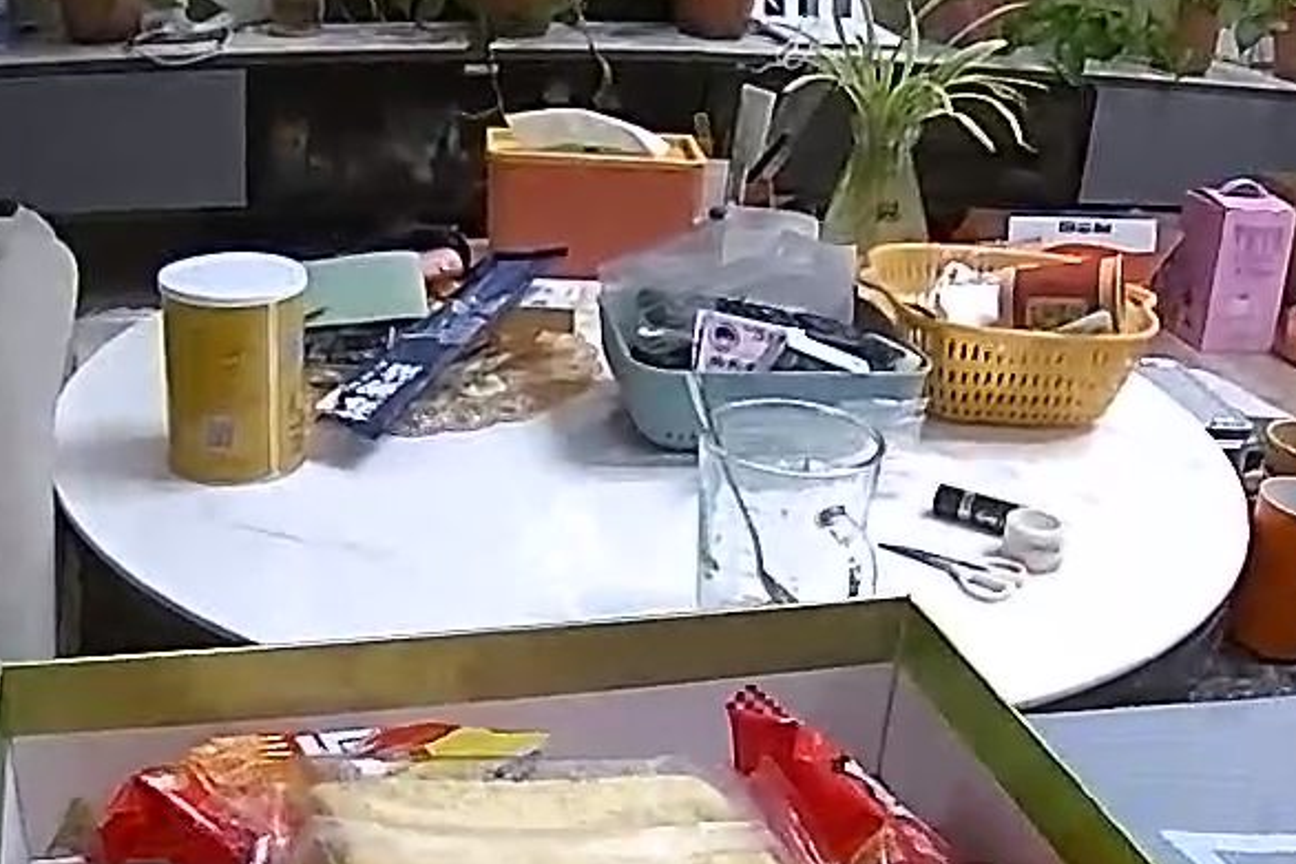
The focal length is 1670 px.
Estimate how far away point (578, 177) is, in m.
1.26
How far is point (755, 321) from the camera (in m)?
1.01
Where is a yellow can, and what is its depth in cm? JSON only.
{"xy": [224, 312], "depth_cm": 89.8}
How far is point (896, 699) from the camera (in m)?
0.50
